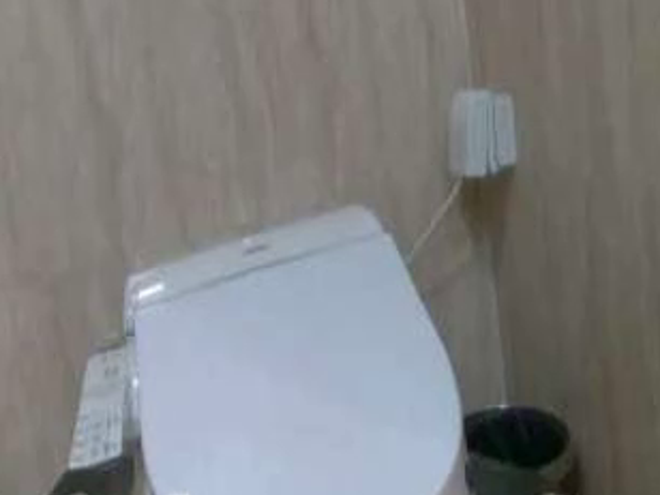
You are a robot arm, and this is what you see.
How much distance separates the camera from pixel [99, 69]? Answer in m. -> around 1.172 m
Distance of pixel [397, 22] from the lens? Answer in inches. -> around 50.8 in
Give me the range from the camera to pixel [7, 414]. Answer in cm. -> around 117.9 cm
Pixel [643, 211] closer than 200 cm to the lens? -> yep
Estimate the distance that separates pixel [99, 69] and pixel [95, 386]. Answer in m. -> around 0.452 m
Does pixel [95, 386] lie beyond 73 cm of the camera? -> yep
